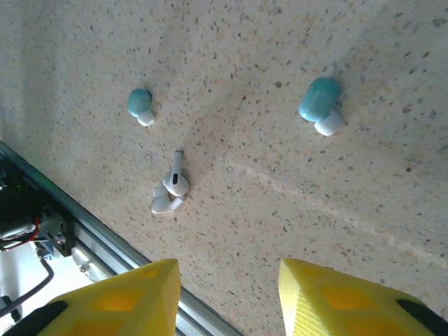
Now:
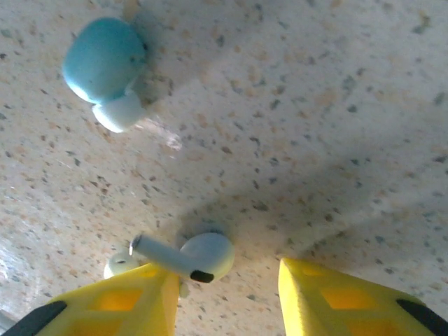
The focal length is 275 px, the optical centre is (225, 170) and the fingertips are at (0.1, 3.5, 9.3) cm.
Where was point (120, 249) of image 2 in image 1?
[157, 184]
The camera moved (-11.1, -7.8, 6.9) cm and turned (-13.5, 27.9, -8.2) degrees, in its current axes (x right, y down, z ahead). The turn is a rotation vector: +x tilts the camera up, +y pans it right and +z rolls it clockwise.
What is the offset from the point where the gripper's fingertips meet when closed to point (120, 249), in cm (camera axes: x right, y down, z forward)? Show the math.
In image 1: (157, 184)
Lens distortion: small
Without the rotation = (157, 184) rotated by (13.5, -27.9, 8.2) degrees = (-22, 86)
Disparity in y = 86 - 249 = -163 px
Pixels from centre = 86 - 170 = -84 px
Depth = (focal length * move down - pixels from centre * move ahead) / disparity = (275 * (-7.8) - (-84) * 6.9) / (-163) = (-2145 - (-579.6)) / (-163) = -1565.4 / (-163) = 9.6 cm
Right of the camera = (x - centre x) * depth / focal length = (120 - 225) * 9.6 / 275 = -3.7 cm
Down from the camera = (y - centre y) * depth / focal length = (249 - 170) * 9.6 / 275 = 2.8 cm
Offset = (right, down, depth) - fingertips = (-3.7, 2.8, 9.6) - (0.1, 3.5, 9.3) = (-3.8, -0.7, 0.3) cm
If I closed now, would that point be between the fingertips? maybe
